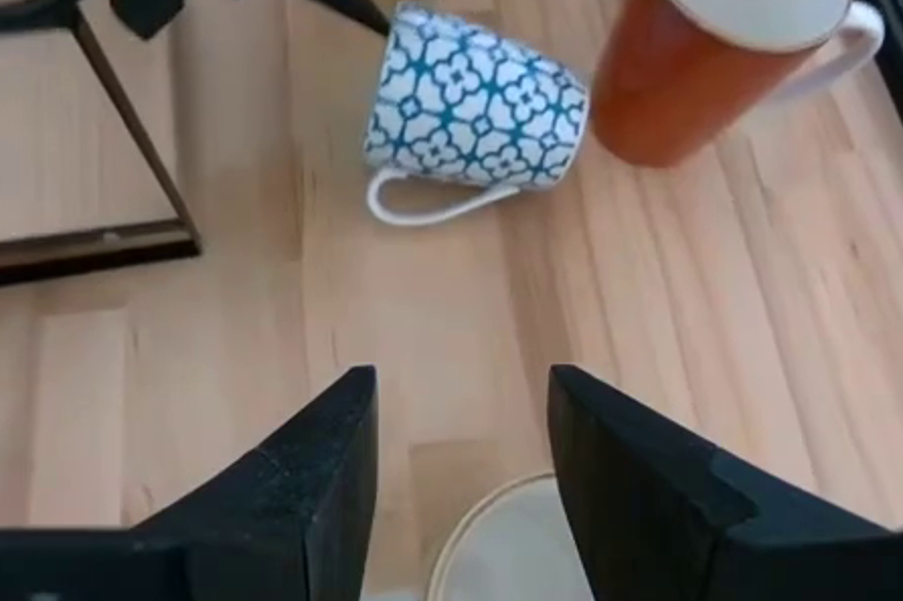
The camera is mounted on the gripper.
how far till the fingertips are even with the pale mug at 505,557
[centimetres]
14.8
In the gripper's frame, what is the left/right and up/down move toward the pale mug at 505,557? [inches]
1.3 to the right / 7.0 down
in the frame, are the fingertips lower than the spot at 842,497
no
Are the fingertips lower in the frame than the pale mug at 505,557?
no
